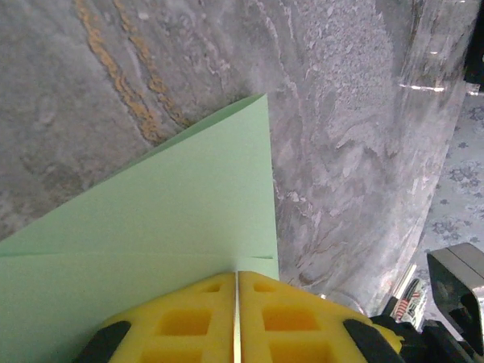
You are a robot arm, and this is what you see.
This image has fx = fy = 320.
<question>Is the paper at 39,306 located on the left relative to the gripper in this image?</question>
<answer>yes</answer>
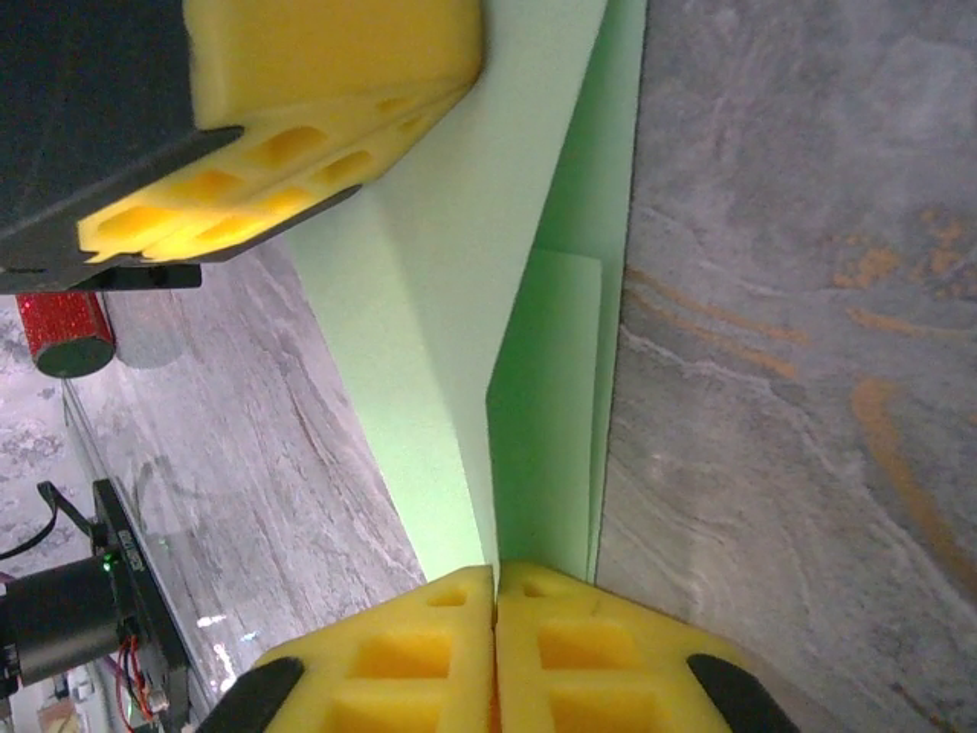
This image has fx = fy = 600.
<question>Is the red glittery cylinder located on the left relative to the gripper in this image?</question>
<answer>yes</answer>
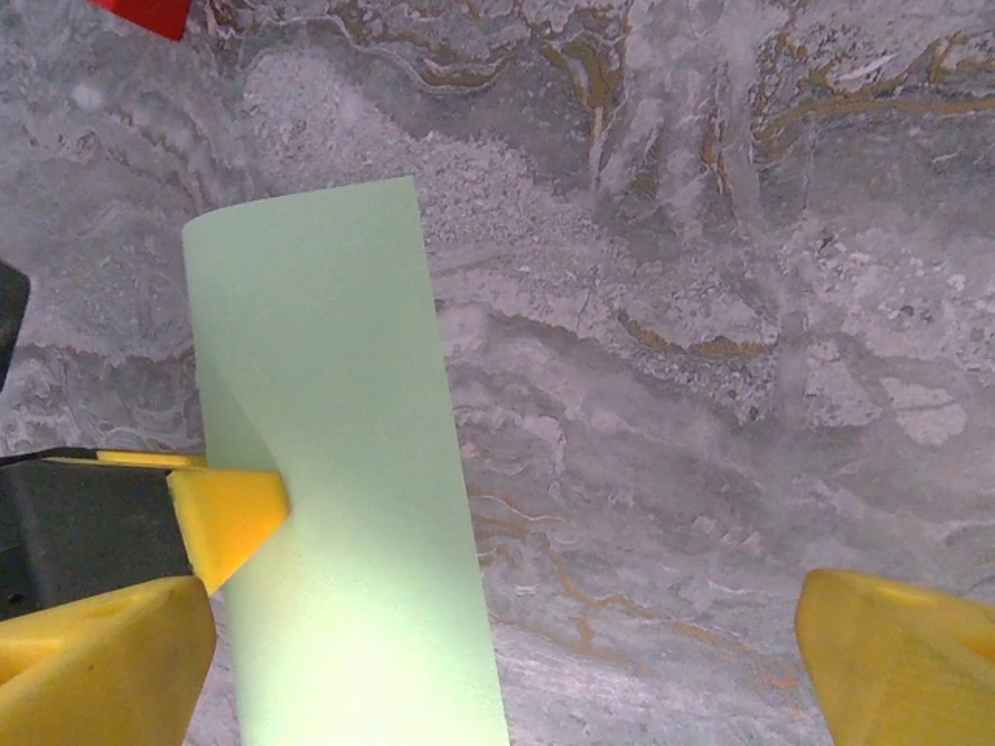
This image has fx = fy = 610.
<question>Is the green sheet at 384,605 located on the left relative to the gripper in this image?</question>
<answer>yes</answer>
